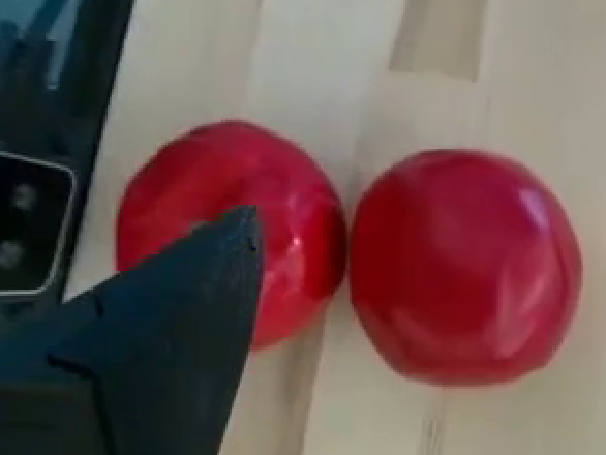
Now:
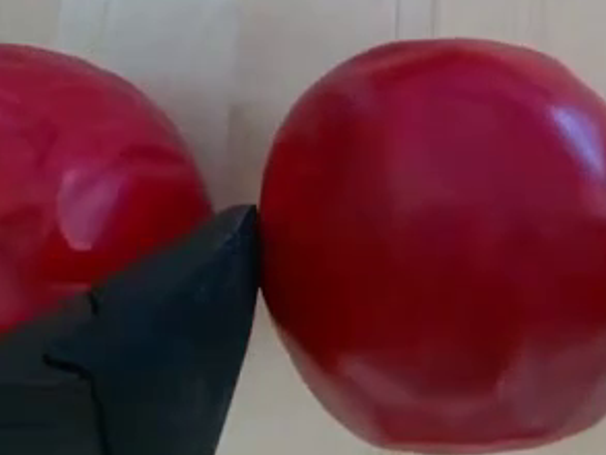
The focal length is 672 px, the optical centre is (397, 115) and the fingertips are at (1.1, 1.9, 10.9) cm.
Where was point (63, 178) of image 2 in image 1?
[288, 200]
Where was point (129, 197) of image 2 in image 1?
[318, 214]
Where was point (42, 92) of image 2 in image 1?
[272, 150]
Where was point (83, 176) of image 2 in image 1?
[298, 200]
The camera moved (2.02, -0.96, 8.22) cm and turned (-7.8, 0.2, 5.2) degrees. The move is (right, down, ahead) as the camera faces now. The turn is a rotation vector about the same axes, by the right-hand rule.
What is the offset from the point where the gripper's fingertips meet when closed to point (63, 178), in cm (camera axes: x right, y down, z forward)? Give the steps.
Same point in image 1: (288, 200)
Lens distortion: small
Without the rotation = (288, 200) rotated by (7.8, -0.2, -5.2) degrees = (291, 118)
Shift in x = 291 - 63 = 228 px
Pixels from centre = 291 - 397 = -106 px
Depth = (focal length * move right - pixels from centre * move ahead) / shift = (672 * 2.02 - (-106) * 8.22) / 228 = (1357.44 - (-871.32)) / 228 = 2228.76 / 228 = 9.8 cm
Right of the camera = (x - centre x) * depth / focal length = (63 - 397) * 9.8 / 672 = -4.9 cm
Down from the camera = (y - centre y) * depth / focal length = (178 - 115) * 9.8 / 672 = 0.9 cm
From the fingertips = (right, down, depth) - fingertips = (-4.9, 0.9, 9.8) - (1.1, 1.9, 10.9) = (-6.0, -1.0, -1.1) cm
Between the fingers? no
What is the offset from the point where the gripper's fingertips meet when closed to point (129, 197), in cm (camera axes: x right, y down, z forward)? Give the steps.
Same point in image 1: (318, 214)
Lens distortion: small
Without the rotation = (318, 214) rotated by (7.8, -0.2, -5.2) degrees = (322, 129)
Shift in x = 322 - 129 = 193 px
Pixels from centre = 322 - 397 = -75 px
Depth = (focal length * move right - pixels from centre * move ahead) / shift = (672 * 2.02 - (-75) * 8.22) / 193 = (1357.44 - (-616.5)) / 193 = 1973.94 / 193 = 10.2 cm
Right of the camera = (x - centre x) * depth / focal length = (129 - 397) * 10.2 / 672 = -4.1 cm
Down from the camera = (y - centre y) * depth / focal length = (197 - 115) * 10.2 / 672 = 1.2 cm
From the fingertips = (right, down, depth) - fingertips = (-4.1, 1.2, 10.2) - (1.1, 1.9, 10.9) = (-5.2, -0.7, -0.7) cm
Between the fingers? no
